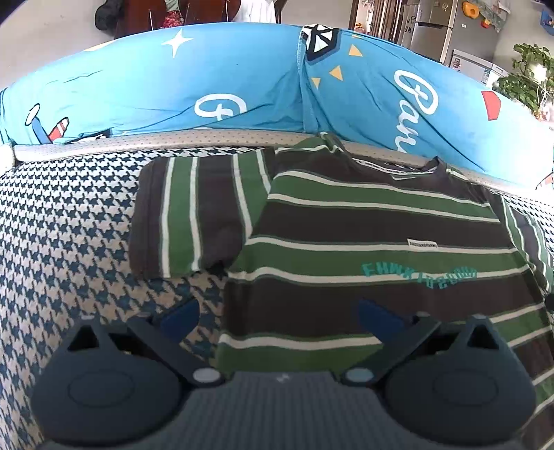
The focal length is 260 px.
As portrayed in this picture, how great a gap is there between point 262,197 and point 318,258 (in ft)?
0.279

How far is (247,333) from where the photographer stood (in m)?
0.167

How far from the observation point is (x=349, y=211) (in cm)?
25.5

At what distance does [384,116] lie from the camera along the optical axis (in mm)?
336

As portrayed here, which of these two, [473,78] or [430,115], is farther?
[473,78]

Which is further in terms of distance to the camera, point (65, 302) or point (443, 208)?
point (443, 208)

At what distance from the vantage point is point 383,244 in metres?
0.234

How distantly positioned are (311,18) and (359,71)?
3839 millimetres

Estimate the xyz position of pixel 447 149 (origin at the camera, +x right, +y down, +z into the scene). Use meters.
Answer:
(0.281, -0.152, 0.355)

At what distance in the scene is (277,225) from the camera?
23.1 centimetres

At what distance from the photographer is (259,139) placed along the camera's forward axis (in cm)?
33.6

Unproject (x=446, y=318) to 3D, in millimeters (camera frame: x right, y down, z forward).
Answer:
(145, 71, 187)

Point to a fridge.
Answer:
[436, 31]

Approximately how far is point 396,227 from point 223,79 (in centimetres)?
30.1

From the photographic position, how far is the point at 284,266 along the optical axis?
204 mm

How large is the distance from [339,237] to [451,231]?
146mm

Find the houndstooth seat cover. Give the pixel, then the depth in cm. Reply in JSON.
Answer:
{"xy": [69, 225], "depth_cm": 22.2}

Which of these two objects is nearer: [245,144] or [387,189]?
[387,189]

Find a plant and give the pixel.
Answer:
(526,76)

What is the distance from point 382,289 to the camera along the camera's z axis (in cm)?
20.3
